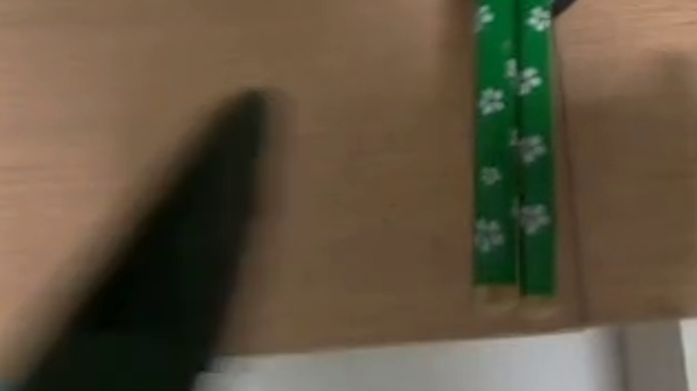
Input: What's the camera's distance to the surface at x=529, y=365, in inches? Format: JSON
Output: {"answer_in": 21.5}
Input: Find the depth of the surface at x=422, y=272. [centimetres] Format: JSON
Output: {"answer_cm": 15.4}
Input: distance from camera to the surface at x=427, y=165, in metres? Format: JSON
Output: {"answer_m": 0.155}
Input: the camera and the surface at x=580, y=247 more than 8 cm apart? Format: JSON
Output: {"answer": true}
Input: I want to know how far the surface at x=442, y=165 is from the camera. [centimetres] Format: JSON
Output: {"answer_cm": 15.5}
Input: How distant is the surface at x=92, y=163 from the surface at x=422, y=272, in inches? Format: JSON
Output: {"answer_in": 2.9}
